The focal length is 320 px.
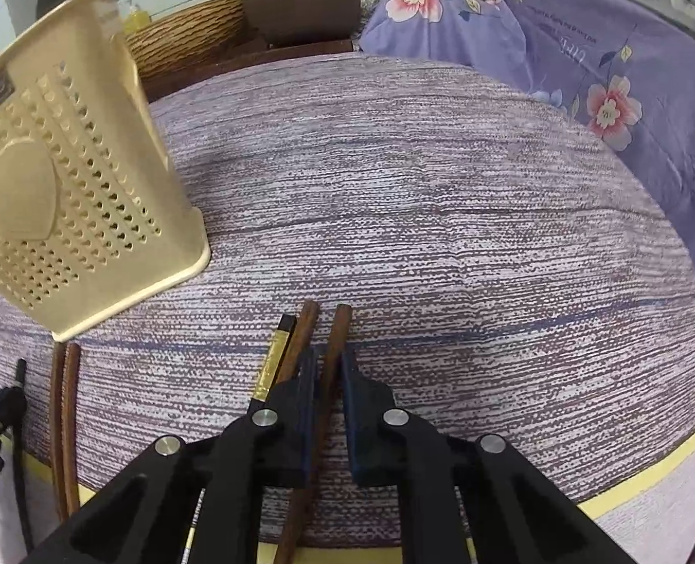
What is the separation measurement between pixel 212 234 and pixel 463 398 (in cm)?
16.5

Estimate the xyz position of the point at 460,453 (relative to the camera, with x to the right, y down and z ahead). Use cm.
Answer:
(2.9, 4.2, 6.6)

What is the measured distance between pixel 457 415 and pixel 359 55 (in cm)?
44.9

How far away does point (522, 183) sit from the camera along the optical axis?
18.4 centimetres

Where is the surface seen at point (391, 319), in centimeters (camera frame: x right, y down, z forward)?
(2.0, 1.6, 14.0)

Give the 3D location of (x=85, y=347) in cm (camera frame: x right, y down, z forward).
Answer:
(-15.7, 4.1, 14.0)

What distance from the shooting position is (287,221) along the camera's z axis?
180 mm

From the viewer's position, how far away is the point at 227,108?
295 mm

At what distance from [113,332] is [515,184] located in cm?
26.7

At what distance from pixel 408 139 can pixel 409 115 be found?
43mm

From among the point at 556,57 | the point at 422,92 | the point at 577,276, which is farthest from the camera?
the point at 556,57

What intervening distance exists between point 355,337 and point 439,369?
3.9 cm

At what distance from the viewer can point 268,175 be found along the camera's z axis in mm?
209

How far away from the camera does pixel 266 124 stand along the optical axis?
0.842 ft

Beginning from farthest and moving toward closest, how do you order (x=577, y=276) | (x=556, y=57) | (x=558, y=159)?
(x=556, y=57) > (x=558, y=159) > (x=577, y=276)

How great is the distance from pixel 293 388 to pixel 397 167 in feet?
0.535

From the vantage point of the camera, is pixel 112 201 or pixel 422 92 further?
pixel 422 92

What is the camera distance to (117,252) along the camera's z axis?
129 mm

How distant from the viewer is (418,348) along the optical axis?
0.429 feet

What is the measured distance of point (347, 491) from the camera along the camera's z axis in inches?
3.93

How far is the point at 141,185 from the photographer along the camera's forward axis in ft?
0.365

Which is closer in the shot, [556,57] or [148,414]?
[148,414]

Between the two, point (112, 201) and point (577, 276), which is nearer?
point (112, 201)
